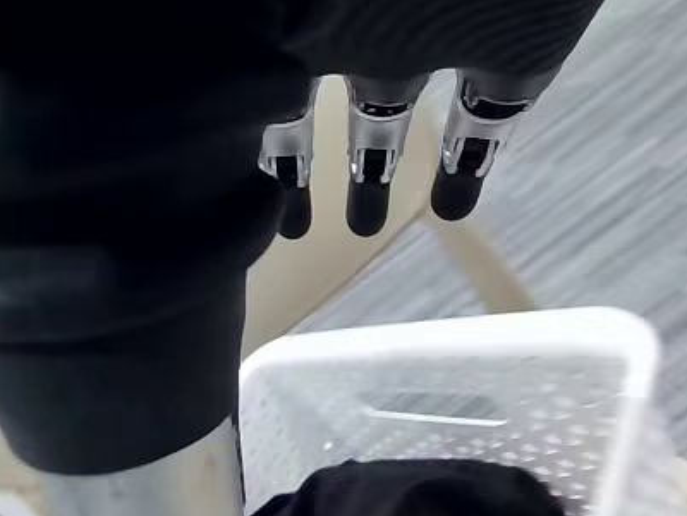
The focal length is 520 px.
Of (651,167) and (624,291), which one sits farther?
(651,167)

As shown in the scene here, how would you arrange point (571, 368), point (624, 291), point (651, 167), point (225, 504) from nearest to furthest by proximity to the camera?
point (225, 504)
point (571, 368)
point (624, 291)
point (651, 167)

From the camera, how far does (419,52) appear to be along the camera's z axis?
82 mm

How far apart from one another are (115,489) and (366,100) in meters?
0.11

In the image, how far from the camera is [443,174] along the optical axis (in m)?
0.17

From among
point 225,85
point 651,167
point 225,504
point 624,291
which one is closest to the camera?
point 225,85

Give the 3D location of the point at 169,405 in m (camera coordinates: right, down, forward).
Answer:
(-0.021, 0.018, 0.059)

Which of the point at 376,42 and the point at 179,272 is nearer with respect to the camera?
the point at 179,272

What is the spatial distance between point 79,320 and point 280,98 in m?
0.03

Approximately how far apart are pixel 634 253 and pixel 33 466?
1.06 m

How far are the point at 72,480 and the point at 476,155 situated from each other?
13.6cm

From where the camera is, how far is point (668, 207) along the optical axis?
3.330 ft

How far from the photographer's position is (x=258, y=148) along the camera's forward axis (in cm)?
6.2

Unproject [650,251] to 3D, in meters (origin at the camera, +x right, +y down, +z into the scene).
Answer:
(0.530, -0.006, 0.956)

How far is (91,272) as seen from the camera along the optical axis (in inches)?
1.89

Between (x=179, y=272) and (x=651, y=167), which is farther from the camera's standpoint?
(x=651, y=167)

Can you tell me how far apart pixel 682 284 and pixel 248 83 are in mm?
977

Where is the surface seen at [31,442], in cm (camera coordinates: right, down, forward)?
(-3.8, 2.2, 5.8)

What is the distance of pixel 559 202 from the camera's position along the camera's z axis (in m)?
1.22

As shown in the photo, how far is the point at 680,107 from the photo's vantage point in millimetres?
1236

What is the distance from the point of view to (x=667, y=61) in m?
1.42

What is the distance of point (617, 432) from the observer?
0.16m
